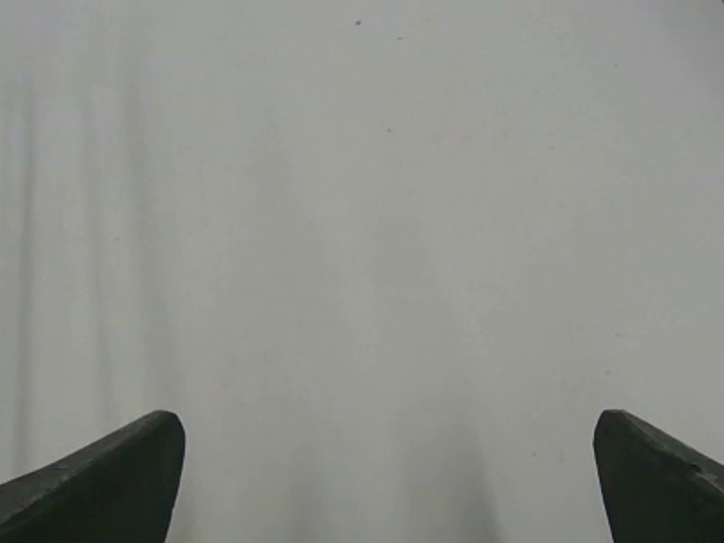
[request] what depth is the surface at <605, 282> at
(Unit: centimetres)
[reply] Approx. 27.5 cm.
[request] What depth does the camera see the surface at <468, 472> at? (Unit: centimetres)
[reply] Approx. 22.7 cm.
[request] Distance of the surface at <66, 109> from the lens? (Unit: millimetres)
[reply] Approx. 351 mm.
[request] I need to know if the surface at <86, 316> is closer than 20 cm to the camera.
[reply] No.
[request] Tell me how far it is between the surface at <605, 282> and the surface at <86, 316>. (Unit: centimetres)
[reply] Approx. 20.4 cm.
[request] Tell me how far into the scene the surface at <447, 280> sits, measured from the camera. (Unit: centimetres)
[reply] Approx. 27.8 cm.
